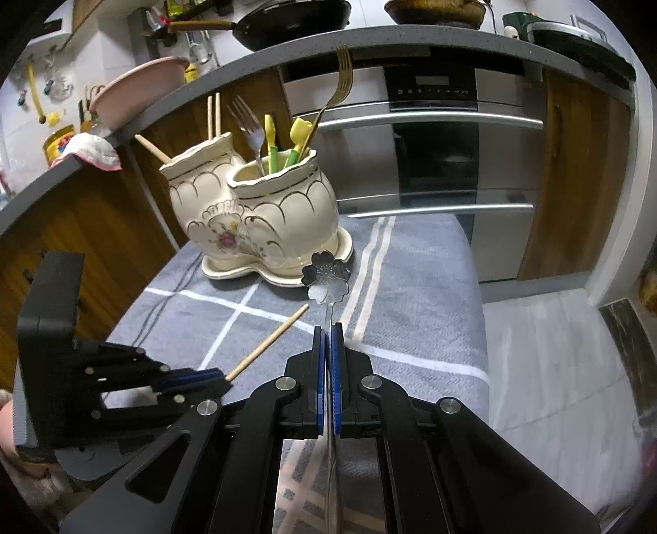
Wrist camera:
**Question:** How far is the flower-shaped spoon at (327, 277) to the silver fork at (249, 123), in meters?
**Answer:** Roughly 0.186 m.

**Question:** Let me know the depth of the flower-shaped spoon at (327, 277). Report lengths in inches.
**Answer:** The flower-shaped spoon at (327, 277) sits about 5.3 in away.

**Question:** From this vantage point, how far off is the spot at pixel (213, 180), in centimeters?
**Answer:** Around 20.1 cm.

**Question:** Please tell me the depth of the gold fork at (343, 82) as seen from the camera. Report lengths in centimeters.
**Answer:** Close to 17.0 cm.

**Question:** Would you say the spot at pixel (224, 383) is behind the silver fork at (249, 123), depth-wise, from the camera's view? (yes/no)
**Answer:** No.

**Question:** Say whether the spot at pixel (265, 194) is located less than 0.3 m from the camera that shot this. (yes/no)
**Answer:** Yes.

